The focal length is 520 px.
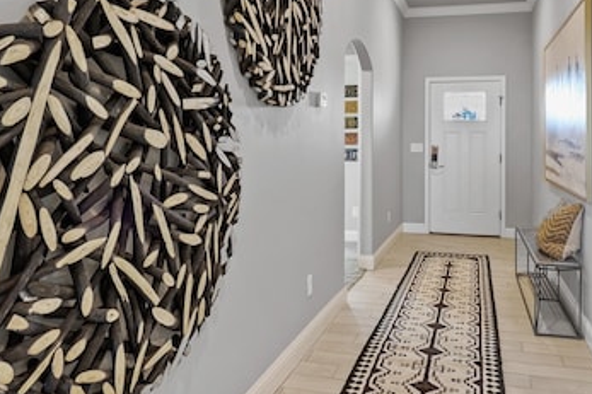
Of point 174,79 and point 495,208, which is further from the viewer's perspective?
point 495,208

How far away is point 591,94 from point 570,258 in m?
1.06

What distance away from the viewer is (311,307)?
122 inches

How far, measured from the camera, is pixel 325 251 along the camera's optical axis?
3301mm

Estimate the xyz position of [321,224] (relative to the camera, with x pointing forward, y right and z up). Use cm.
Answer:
(320, 17, -16)

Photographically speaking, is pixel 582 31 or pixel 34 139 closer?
pixel 34 139

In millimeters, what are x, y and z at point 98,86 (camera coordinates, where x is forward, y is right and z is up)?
(1214, -446, 257)

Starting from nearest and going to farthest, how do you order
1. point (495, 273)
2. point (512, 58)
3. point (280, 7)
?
point (280, 7) → point (495, 273) → point (512, 58)

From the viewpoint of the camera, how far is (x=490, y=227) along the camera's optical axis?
243 inches

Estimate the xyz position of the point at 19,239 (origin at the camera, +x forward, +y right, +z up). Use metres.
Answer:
(1.08, -0.53, -0.08)

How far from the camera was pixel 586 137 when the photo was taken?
2.84 meters

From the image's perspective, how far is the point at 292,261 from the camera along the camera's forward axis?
8.97 ft

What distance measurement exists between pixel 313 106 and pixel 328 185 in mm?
595

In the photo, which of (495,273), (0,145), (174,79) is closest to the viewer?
(0,145)

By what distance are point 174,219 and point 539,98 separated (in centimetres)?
458

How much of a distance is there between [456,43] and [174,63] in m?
5.41

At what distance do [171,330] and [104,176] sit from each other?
499 millimetres

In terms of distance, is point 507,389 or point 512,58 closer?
point 507,389

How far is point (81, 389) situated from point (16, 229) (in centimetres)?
41

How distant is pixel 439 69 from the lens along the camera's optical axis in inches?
244

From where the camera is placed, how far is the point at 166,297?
148 cm

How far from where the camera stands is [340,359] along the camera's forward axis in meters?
2.90

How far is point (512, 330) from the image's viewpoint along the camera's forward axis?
10.6 feet
